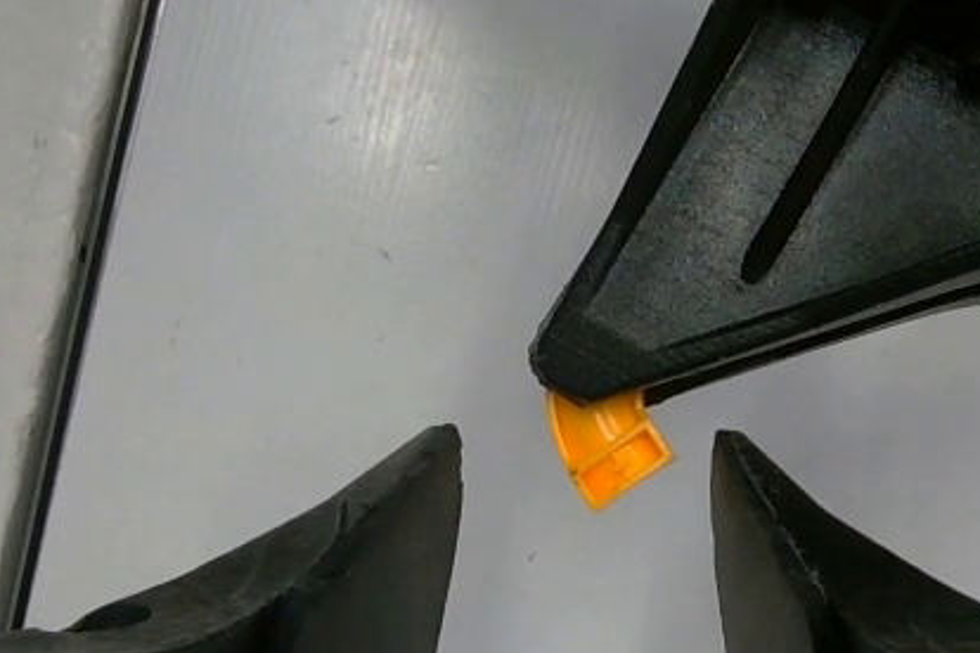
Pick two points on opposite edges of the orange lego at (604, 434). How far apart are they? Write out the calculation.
Actual span ≈ 1.6 cm
Opposite edges: (561, 458), (646, 412)
Span in pixels = √((646 − 561)² + (458 − 412)²) = 97 px
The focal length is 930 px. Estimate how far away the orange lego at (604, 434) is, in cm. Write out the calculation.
Depth = focal length × actual span / span in pixels = 930 × 1.6 / 97 = 15.3 cm
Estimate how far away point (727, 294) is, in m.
0.142
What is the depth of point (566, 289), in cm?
14.8
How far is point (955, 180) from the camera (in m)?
0.137
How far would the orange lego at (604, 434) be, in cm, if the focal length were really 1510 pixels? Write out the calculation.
Depth = focal length × actual span / span in pixels = 1510 × 1.6 / 97 = 24.9 cm
